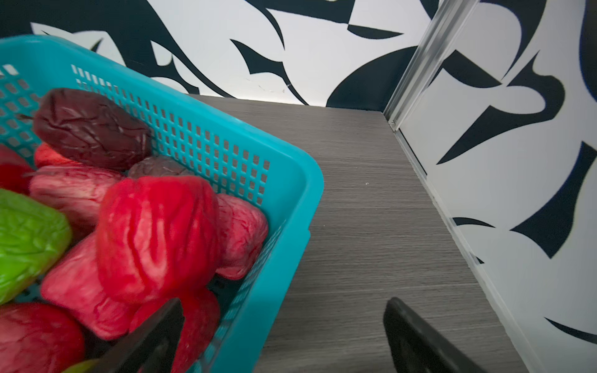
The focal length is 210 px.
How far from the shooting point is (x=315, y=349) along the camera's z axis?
18.0cm

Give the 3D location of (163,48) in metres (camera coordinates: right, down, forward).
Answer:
(-0.216, -0.222, 0.357)

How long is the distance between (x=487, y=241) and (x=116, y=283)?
0.42 meters

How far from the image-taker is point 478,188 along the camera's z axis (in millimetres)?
311

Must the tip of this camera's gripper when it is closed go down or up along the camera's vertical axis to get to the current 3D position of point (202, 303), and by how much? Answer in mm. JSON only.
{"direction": "down", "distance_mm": 23}

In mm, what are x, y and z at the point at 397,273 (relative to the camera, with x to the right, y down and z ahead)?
(121, 90, 234)

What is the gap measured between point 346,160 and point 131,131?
0.28 meters

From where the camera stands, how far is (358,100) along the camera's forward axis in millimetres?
452

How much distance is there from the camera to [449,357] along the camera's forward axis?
62mm

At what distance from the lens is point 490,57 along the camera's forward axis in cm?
29.8

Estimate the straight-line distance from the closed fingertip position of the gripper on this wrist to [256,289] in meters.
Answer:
0.02

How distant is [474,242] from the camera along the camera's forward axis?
31.4 centimetres

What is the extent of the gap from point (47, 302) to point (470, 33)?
56.9cm

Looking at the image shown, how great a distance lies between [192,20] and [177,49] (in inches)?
2.13

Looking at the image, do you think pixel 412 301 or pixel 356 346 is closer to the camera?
pixel 356 346

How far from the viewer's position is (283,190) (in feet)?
0.61

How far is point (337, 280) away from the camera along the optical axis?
0.22m

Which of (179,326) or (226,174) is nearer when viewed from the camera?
(179,326)

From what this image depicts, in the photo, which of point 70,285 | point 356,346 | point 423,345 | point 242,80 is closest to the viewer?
point 423,345

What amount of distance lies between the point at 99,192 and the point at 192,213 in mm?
120

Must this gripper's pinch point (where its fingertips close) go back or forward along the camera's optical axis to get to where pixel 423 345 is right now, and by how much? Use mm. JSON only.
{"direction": "back", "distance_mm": 25}

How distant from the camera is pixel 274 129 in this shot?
1.188 feet

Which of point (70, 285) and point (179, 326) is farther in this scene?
point (70, 285)

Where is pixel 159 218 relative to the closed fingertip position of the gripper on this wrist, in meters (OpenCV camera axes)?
(-0.069, -0.035, 0.015)

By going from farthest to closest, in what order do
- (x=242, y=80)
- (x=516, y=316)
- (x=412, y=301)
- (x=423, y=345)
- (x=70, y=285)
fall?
(x=242, y=80) > (x=516, y=316) > (x=412, y=301) > (x=70, y=285) > (x=423, y=345)

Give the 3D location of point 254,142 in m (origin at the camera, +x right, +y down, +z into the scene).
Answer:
(-0.030, -0.036, 0.179)

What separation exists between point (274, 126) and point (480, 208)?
1.114ft
